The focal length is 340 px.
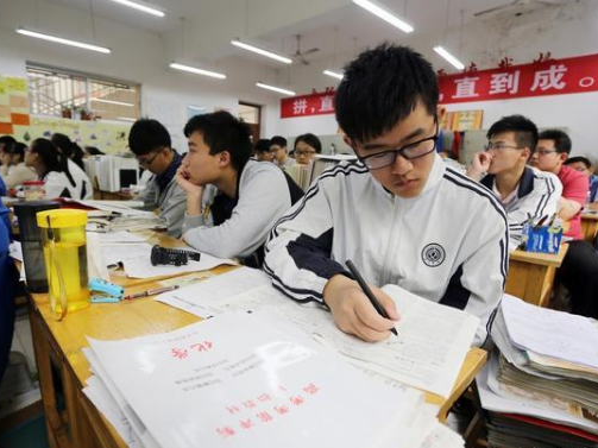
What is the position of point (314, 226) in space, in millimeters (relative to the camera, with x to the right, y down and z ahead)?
(44, 7, 985)

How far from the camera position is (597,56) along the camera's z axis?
16.0ft

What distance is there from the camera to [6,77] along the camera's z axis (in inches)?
208

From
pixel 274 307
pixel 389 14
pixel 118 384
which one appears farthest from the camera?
pixel 389 14

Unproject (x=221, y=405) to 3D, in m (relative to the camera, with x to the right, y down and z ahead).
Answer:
(-0.09, 0.20, 0.38)

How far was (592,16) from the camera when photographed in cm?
488

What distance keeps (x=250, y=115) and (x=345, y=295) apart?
9320 millimetres

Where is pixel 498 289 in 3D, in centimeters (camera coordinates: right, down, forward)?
(47, 15, 81)

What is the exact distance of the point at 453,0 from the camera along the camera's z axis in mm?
5188

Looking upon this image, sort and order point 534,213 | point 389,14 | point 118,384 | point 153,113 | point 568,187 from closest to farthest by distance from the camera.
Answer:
point 118,384
point 534,213
point 568,187
point 389,14
point 153,113

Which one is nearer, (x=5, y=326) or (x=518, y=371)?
(x=518, y=371)

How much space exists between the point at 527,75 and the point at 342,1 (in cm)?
347

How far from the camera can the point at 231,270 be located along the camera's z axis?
1.00 metres

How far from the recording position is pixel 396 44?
0.84 m

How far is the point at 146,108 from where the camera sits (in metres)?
7.00

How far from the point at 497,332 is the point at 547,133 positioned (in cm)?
277

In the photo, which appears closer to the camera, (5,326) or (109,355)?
(109,355)

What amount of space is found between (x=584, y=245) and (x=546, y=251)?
1090mm

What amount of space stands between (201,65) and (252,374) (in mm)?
7391

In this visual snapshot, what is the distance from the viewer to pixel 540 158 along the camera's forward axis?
2894mm

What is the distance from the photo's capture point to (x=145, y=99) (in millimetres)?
6946

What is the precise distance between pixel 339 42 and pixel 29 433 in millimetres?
7604

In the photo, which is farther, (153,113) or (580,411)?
(153,113)
